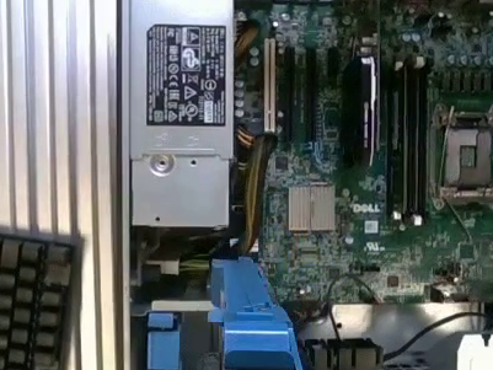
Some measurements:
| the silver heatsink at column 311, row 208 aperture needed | 43 mm |
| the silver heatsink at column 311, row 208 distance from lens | 460 mm |
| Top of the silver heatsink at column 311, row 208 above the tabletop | 24 mm |
